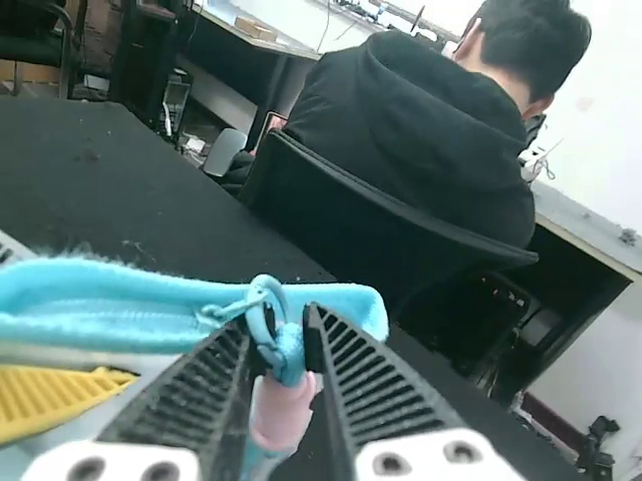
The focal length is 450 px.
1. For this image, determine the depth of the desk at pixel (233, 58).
2.38 meters
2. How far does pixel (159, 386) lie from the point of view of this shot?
0.09 meters
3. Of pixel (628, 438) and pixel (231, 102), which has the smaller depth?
pixel (628, 438)
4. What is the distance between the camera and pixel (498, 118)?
0.63 meters
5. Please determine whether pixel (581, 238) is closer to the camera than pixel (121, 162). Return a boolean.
false
